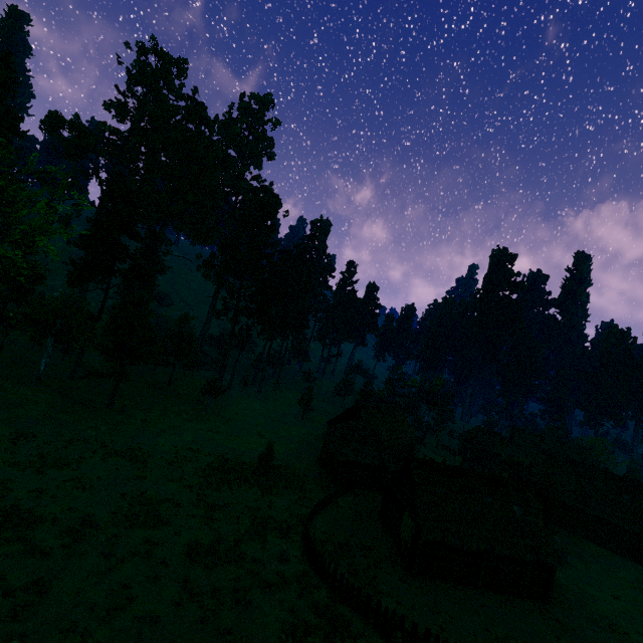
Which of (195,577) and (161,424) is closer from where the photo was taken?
(195,577)

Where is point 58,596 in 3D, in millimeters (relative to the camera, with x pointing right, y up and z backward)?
(-12264, -12827, -15008)

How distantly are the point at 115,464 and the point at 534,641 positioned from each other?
112 ft

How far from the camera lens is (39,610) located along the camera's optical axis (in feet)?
46.3

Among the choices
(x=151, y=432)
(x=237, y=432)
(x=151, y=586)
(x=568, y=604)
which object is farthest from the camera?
(x=237, y=432)

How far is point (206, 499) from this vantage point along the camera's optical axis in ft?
86.7

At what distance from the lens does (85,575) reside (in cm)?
1648

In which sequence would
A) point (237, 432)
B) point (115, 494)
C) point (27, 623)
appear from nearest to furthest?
1. point (27, 623)
2. point (115, 494)
3. point (237, 432)

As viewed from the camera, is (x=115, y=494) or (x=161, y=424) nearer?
(x=115, y=494)

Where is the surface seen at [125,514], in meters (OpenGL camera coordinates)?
(-13.63, -13.42, -22.31)

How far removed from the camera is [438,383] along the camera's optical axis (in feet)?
237

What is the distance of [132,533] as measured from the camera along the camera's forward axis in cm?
2061

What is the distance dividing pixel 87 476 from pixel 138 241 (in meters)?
26.0

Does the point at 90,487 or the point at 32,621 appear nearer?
the point at 32,621

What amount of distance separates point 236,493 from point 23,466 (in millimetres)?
16154

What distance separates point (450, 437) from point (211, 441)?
6173 cm

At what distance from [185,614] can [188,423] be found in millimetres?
28157

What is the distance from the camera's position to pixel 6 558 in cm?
1619

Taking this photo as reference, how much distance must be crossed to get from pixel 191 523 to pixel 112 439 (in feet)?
50.1

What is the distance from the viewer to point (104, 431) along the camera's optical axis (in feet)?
109

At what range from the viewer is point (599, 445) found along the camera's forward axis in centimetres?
6050

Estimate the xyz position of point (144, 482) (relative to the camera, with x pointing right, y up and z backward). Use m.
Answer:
(-14.69, -13.35, -26.62)

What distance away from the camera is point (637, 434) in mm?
78250
